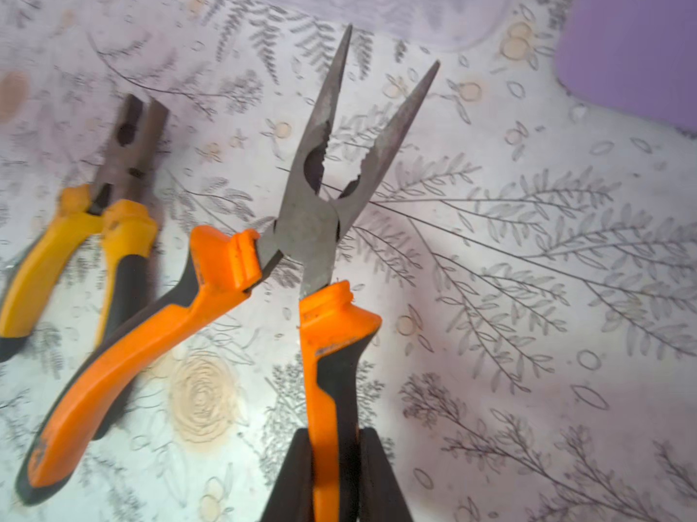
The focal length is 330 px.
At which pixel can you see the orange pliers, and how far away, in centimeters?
(314, 215), 8.8 centimeters

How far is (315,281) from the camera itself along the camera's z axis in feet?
0.287

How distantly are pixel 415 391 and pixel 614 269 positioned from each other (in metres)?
0.081

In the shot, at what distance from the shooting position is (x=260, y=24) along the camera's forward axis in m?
0.180

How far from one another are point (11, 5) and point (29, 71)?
0.074m

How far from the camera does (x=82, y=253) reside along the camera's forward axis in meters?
0.188

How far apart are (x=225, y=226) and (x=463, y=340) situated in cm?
12.2

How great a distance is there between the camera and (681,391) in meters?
0.108

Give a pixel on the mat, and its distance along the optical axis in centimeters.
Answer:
(532, 332), 12.1 centimeters

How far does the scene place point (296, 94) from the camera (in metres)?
0.166

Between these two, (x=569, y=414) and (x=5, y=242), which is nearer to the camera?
(x=569, y=414)

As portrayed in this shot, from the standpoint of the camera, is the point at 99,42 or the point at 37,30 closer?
the point at 99,42

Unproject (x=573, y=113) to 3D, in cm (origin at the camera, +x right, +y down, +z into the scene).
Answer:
(8.7, -5.4, 13.0)

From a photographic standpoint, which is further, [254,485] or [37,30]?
[37,30]

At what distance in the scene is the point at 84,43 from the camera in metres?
0.218

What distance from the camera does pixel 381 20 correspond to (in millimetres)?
160

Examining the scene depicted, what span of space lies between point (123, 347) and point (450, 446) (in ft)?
0.369

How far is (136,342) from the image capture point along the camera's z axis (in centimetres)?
8.7

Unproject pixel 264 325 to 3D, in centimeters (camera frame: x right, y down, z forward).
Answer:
(-3.9, 2.8, 14.9)
